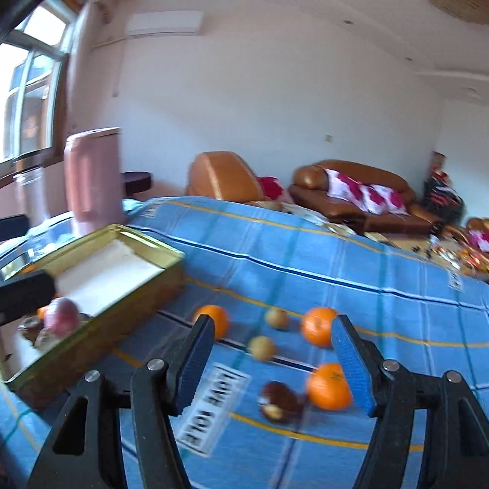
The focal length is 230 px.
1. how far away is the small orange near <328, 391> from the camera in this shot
Somewhere near 16.9 centimeters.
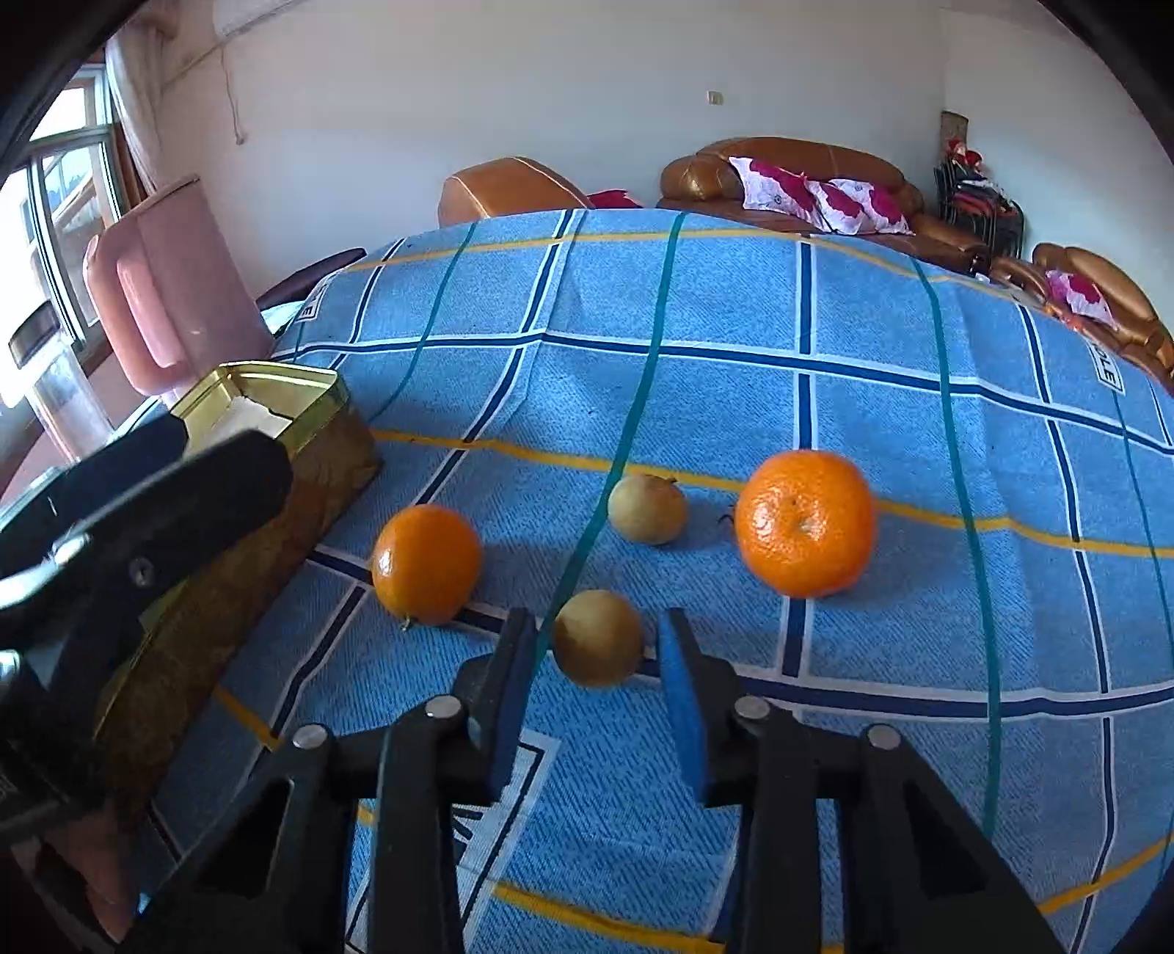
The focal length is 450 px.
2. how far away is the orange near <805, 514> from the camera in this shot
Somewhere near 11.7 centimeters.
